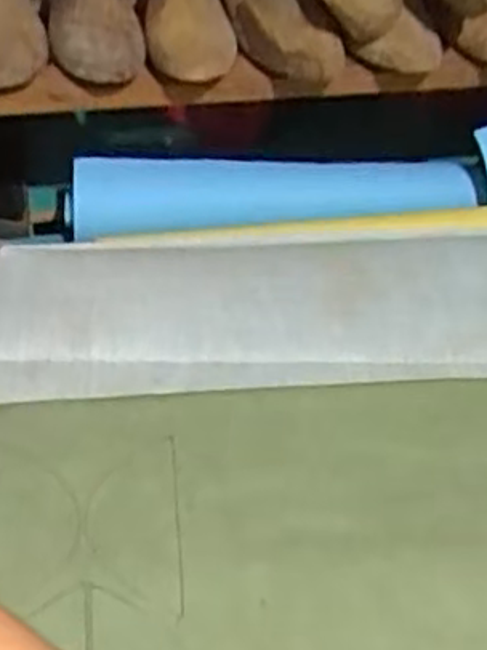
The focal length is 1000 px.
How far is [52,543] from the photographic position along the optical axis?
56.9 cm

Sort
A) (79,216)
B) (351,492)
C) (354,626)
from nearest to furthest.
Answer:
1. (354,626)
2. (351,492)
3. (79,216)

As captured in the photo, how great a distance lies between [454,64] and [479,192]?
164 mm

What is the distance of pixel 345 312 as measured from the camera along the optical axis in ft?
2.31

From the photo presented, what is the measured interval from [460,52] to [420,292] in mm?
231

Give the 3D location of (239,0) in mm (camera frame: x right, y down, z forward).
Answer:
(-3, -295, 892)

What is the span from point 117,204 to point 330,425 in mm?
410

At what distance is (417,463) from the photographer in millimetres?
618

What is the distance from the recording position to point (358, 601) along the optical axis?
556mm

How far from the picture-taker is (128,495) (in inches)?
23.19

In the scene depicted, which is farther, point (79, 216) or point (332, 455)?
point (79, 216)

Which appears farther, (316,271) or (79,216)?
(79,216)

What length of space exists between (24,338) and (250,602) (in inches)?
9.70

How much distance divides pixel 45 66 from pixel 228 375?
0.32 metres

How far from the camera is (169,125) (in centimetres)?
107.1

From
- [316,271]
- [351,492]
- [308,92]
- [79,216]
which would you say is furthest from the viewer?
[79,216]

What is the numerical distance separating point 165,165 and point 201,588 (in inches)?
19.97

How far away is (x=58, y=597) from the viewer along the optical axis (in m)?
0.55

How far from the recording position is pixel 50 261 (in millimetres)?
716

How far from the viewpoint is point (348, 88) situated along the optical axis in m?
0.82

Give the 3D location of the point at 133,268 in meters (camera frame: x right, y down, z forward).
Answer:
(-0.079, -0.041, 0.712)

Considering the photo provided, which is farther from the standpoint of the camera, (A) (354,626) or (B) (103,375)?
(B) (103,375)

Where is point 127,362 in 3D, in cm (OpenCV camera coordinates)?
(-7.9, 2.5, 67.8)
